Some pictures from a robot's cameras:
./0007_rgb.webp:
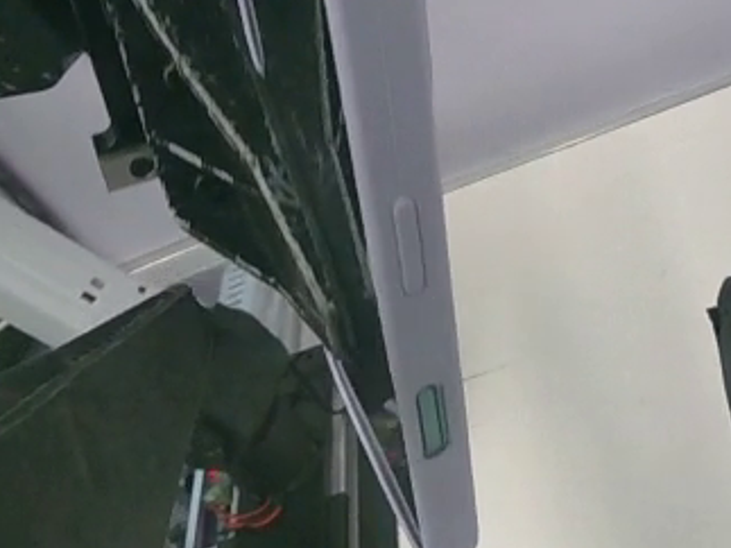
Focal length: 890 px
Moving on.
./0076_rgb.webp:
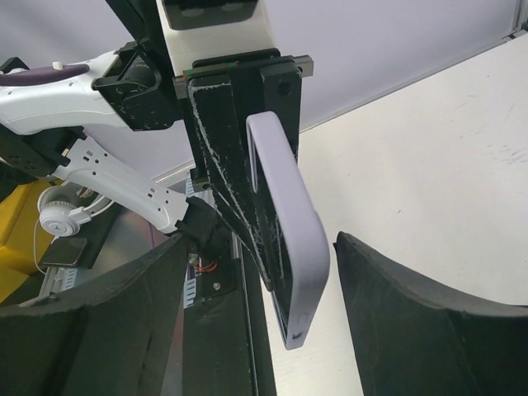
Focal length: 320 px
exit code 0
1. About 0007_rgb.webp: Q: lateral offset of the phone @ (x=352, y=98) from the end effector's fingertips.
left 0.013m
